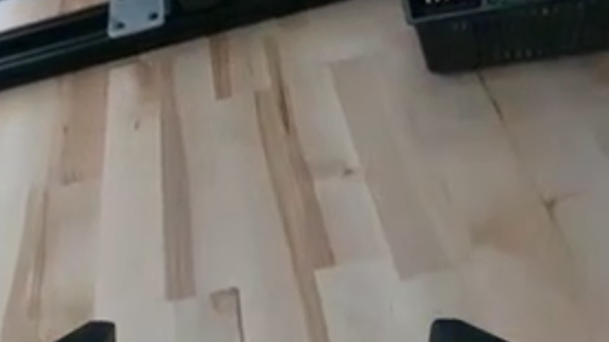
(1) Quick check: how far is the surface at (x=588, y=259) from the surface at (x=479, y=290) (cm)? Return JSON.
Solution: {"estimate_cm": 5.6}
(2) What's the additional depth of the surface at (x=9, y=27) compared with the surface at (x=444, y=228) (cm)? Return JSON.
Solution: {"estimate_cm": 25.0}
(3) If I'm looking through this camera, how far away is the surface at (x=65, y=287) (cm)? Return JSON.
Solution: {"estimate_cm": 42.2}
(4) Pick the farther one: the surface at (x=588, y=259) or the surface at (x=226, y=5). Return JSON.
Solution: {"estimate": "surface at (x=226, y=5)"}
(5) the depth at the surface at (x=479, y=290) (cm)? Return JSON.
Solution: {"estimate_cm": 37.7}
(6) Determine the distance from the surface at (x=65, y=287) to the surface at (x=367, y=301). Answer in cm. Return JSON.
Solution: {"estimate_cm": 18.4}
